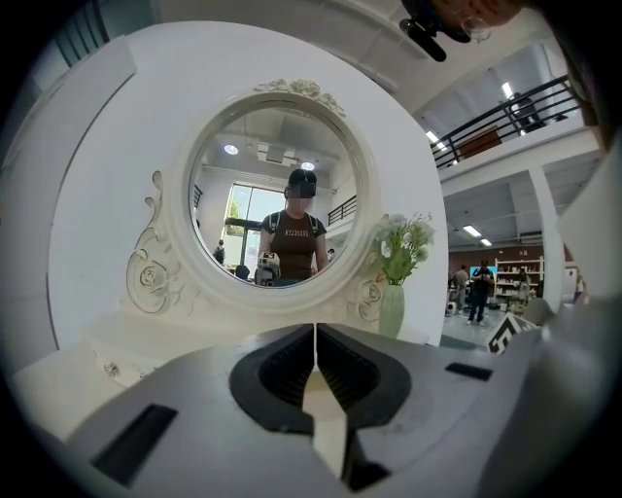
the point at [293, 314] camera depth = 0.302 m
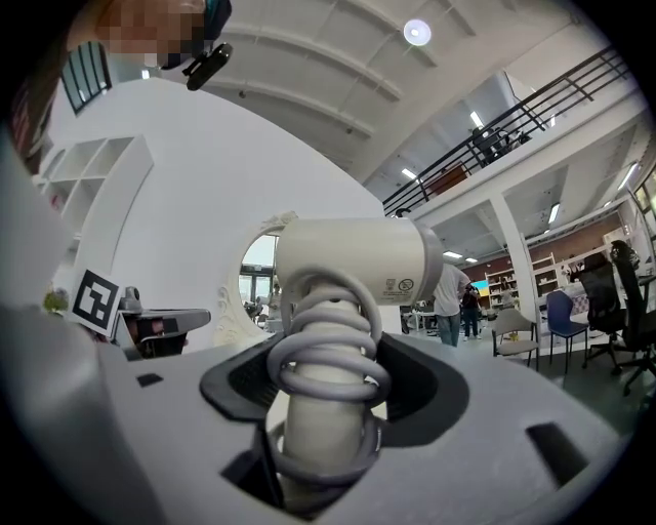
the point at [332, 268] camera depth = 0.095 m
